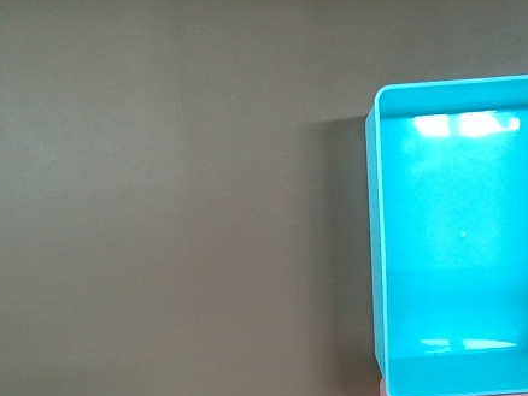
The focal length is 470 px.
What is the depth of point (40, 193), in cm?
55.7
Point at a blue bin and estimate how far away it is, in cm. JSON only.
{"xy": [496, 172], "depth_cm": 55.2}
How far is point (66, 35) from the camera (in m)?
0.528
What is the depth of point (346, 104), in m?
0.539
